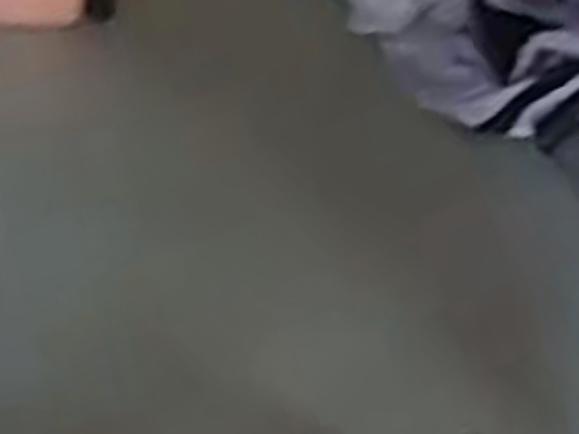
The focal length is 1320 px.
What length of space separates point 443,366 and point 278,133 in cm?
20.9

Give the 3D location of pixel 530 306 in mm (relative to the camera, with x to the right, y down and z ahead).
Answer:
(149, 57, 866)

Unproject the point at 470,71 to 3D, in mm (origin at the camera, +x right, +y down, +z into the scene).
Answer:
(121, -99, 929)

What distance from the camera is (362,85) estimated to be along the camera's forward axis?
94.8cm

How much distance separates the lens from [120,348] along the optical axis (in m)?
0.777

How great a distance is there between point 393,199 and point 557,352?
158 mm

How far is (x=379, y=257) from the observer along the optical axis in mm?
915

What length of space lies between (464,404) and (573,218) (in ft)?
0.497

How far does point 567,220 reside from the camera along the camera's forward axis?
901 mm

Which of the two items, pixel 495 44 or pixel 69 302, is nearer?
pixel 69 302

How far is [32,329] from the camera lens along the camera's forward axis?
752 millimetres

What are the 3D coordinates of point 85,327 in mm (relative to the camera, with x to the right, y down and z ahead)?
(-121, 66, 777)

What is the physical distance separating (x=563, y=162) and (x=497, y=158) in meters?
0.043

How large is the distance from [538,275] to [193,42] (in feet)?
0.955

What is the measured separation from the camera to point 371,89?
94.8cm

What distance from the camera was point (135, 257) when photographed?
2.778ft

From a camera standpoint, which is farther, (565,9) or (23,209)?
(565,9)

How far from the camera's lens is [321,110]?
95.1cm

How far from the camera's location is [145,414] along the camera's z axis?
74.3 centimetres

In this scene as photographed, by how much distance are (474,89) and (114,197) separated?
0.838 ft
